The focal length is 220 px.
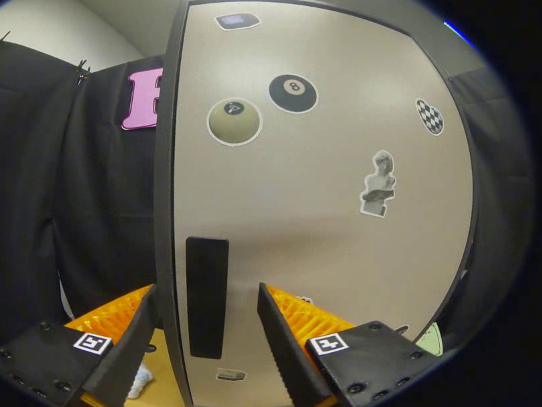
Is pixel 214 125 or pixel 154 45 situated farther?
pixel 154 45

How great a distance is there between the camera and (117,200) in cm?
69.0

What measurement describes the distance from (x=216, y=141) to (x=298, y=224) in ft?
0.352

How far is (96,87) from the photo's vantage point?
0.647 metres

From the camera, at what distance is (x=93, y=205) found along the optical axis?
2.169 feet

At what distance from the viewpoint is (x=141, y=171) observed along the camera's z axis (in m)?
0.712

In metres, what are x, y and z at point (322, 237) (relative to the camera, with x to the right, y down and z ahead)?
(0.047, 0.034, 0.185)

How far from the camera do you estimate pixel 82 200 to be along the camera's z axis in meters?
0.645

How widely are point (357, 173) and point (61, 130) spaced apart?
3.816 feet

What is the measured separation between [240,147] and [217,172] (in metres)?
0.031

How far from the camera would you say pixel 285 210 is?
0.595ft

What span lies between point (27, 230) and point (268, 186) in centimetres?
102.4

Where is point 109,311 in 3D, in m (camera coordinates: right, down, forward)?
(-0.083, 0.071, 0.079)

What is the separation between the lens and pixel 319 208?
0.184 m

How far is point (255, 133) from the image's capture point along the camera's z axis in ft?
0.582

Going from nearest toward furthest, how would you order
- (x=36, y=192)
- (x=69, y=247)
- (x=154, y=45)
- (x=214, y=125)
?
(x=214, y=125)
(x=36, y=192)
(x=69, y=247)
(x=154, y=45)

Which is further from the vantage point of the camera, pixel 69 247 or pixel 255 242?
pixel 69 247
